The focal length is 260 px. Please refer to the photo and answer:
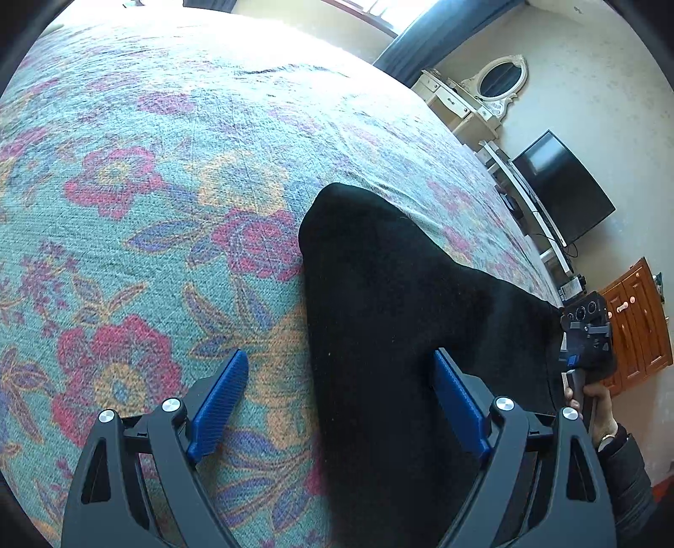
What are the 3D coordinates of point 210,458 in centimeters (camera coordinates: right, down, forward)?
(-4.9, 6.7, 7.5)

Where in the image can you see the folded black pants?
(400, 321)

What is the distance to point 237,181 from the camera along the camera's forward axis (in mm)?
154

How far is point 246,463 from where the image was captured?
81mm

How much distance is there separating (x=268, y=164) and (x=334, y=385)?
168 mm

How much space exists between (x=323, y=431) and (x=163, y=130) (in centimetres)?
24.1

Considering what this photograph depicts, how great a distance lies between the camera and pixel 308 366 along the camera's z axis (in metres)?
0.118

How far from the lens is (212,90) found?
214mm

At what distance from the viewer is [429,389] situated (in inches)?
4.50

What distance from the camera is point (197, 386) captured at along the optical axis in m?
0.077

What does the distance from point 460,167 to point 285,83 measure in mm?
501

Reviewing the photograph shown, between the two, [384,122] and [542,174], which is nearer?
[384,122]

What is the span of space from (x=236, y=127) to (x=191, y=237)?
15.1 centimetres

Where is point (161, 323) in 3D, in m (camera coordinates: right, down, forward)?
(-0.073, 0.016, 0.090)

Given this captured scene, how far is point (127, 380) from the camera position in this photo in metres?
0.071

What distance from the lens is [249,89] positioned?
25.1cm

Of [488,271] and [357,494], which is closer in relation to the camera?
[357,494]
